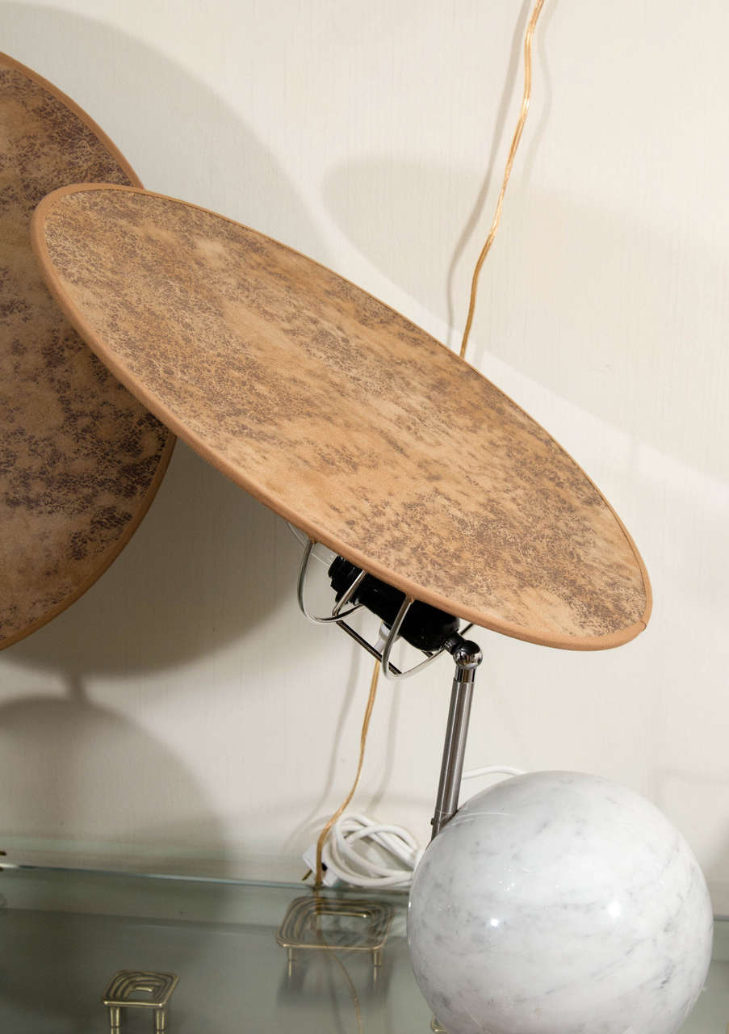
Question: At what distance from the camera does the chrome bulb cage near [354, 635] appear? (in centimetres) Number only.
Answer: 74.0

Question: How far is the mottled tan lampshade near [343, 417] from where the picture was taken? (in centimetres) Number only.
Answer: 68.0

Question: From the chrome bulb cage near [354, 635], how far is the mottled tan lampshade near [343, 417]? (in centimetres) Number only.
Answer: 13.6

